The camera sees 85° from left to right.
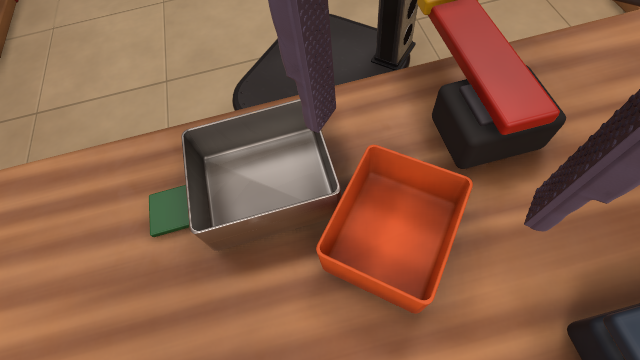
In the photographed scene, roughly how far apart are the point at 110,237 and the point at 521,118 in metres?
0.42

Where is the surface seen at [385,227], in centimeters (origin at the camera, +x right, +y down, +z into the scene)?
(6.5, 4.7, 35.0)

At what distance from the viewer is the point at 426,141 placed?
1.300ft

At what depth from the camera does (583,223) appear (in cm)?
33.7

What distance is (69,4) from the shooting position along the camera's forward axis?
1.97 meters

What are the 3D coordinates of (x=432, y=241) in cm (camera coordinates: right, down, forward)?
(10.9, 5.9, 33.9)

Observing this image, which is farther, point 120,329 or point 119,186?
point 119,186

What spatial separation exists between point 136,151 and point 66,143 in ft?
4.50

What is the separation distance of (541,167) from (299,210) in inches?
10.17

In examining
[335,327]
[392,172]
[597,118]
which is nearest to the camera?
[335,327]

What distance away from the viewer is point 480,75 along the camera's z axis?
1.108 feet

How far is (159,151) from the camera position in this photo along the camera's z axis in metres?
0.42

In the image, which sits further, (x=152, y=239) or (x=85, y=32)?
(x=85, y=32)

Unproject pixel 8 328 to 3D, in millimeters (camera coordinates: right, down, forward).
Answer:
(-302, 144, 340)

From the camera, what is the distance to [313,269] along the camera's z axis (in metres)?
0.34

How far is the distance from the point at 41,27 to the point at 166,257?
87.84 inches

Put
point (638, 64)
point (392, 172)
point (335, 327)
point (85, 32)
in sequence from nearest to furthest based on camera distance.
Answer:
point (335, 327) < point (392, 172) < point (638, 64) < point (85, 32)

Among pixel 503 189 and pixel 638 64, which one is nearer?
pixel 503 189

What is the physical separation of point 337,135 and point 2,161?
172.7cm

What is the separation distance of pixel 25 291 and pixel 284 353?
275 mm

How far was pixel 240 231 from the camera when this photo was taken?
328mm

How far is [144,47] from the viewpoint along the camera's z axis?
1.74 m

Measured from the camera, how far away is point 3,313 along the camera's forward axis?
0.35 m
